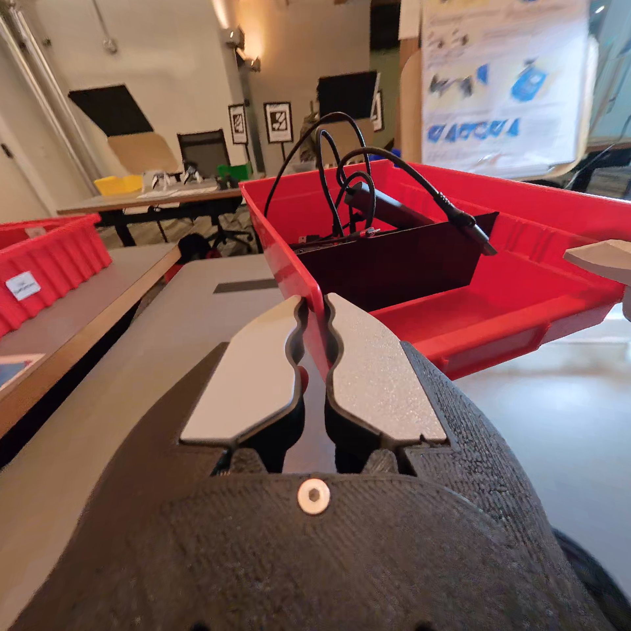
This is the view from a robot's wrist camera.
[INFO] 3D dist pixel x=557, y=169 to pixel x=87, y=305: 885mm
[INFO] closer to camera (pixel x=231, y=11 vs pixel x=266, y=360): Pixel x=266, y=360
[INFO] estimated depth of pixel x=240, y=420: 68mm
